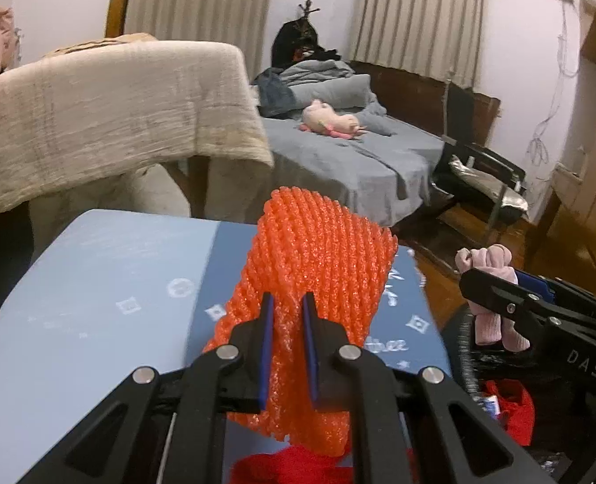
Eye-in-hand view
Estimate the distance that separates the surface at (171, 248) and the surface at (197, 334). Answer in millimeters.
148 mm
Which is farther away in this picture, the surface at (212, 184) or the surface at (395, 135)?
the surface at (395, 135)
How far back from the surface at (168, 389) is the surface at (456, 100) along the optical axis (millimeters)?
1045 mm
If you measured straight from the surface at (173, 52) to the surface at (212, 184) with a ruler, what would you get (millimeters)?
347 mm
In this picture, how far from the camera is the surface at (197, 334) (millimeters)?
252 mm
